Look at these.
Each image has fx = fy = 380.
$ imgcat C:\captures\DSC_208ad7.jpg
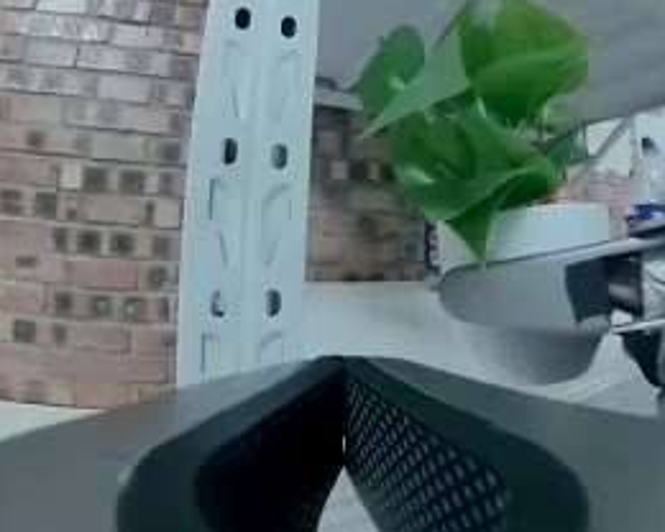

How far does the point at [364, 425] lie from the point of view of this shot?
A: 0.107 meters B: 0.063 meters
A
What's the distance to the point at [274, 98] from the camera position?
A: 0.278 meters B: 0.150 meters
B
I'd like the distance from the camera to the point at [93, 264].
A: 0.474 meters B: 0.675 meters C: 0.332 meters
B
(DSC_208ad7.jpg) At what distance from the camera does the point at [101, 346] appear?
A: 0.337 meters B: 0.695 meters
B
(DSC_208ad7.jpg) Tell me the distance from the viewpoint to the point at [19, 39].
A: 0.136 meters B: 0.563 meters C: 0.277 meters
B
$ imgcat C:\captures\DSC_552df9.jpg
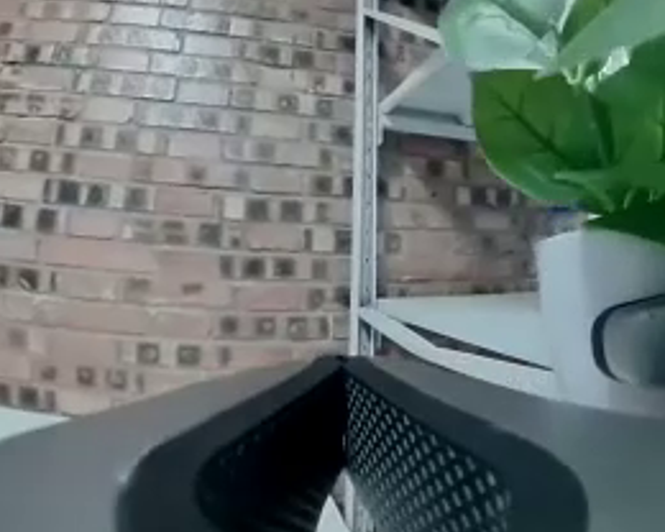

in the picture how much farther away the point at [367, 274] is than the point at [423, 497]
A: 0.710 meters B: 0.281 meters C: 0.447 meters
A
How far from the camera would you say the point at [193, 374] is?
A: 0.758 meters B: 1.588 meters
A
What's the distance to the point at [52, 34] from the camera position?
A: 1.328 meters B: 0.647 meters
B
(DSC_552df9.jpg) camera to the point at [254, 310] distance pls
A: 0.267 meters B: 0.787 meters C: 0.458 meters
B
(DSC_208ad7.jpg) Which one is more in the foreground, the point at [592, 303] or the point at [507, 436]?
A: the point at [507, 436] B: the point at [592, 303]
A
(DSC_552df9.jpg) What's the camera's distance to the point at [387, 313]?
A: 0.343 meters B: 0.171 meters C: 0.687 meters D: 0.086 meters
C
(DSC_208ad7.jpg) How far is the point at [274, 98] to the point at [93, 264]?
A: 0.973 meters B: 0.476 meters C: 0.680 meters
C
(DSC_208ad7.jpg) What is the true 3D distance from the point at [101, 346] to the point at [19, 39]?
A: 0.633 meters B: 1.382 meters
A
